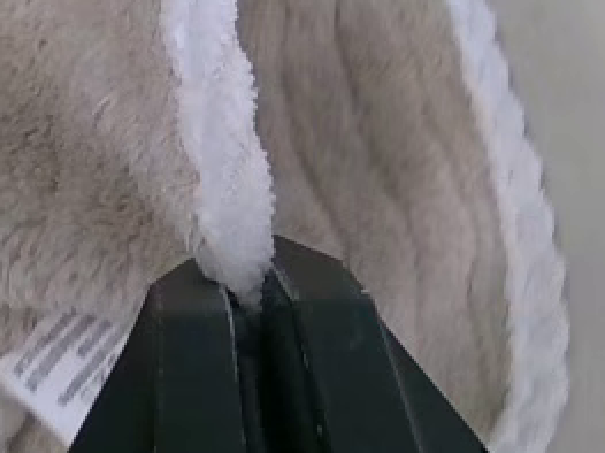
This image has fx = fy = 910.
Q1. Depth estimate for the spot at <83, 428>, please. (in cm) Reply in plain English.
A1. Maybe 6.5 cm.

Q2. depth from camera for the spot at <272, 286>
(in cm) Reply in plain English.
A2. Depth: 8.0 cm.

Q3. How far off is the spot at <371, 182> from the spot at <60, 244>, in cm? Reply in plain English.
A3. Best guess: 5.0 cm.

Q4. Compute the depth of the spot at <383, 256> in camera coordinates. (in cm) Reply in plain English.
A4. I'd estimate 13.1 cm.

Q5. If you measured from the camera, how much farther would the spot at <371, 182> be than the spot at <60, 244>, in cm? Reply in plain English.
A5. That's about 3.2 cm.

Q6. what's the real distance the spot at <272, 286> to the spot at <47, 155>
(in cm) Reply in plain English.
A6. That's roughly 4.2 cm.

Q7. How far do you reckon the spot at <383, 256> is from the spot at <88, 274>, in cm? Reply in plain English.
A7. Roughly 4.5 cm in a straight line.

